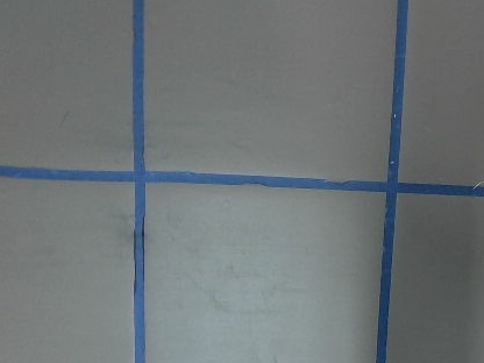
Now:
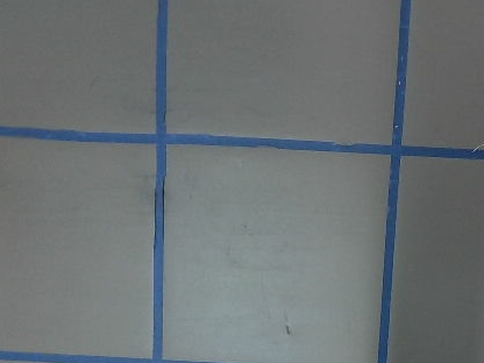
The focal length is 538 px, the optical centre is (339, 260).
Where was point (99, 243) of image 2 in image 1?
[75, 287]
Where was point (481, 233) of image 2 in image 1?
[481, 274]
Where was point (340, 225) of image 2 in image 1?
[332, 266]
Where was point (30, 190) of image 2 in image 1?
[0, 231]
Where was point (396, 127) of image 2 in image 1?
[391, 163]
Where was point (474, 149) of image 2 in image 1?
[474, 185]
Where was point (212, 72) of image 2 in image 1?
[193, 105]
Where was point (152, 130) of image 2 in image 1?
[130, 168]
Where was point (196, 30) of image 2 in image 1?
[175, 60]
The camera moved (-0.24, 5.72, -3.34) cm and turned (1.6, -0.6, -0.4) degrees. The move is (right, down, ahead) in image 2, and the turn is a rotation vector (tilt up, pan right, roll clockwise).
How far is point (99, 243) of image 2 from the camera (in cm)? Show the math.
In image 1: (75, 287)
Lens distortion: small
Without the rotation = (75, 287) rotated by (-1.6, 0.6, 0.4) degrees = (81, 300)
Shift in y = 300 - 243 = 57 px
Pixels from centre = 300 - 260 = 40 px
Depth = (focal length × move down - pixels from centre × move ahead) / shift = (538 × 5.72 - 40 × (-3.34)) / 57 = (3077.36 - (-133.6)) / 57 = 3210.96 / 57 = 56.3 cm
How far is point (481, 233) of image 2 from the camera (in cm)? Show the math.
In image 1: (481, 274)
Lens distortion: small
Without the rotation = (481, 274) rotated by (-1.6, 0.6, 0.4) degrees = (487, 290)
Shift in y = 290 - 233 = 57 px
Pixels from centre = 290 - 260 = 30 px
Depth = (focal length × move down - pixels from centre × move ahead) / shift = (538 × 5.72 - 30 × (-3.34)) / 57 = (3077.36 - (-100.2)) / 57 = 3177.56 / 57 = 55.7 cm
